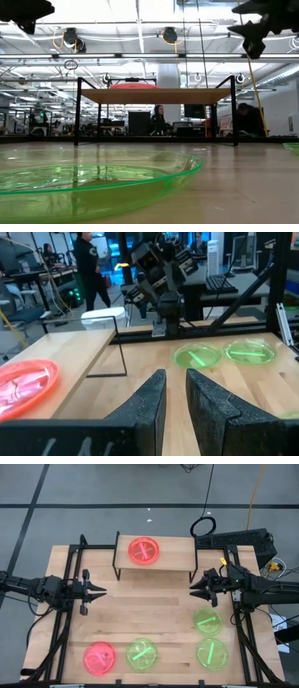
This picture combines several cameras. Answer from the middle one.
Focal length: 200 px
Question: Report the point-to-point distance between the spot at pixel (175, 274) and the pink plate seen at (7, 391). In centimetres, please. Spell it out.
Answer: forty centimetres

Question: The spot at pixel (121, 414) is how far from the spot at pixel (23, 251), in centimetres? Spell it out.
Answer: four hundred sixty-four centimetres

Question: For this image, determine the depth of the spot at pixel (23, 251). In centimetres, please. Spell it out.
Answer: three hundred seventy-three centimetres

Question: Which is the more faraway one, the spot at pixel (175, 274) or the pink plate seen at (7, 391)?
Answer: the spot at pixel (175, 274)

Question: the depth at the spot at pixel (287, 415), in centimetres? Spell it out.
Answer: thirty-eight centimetres

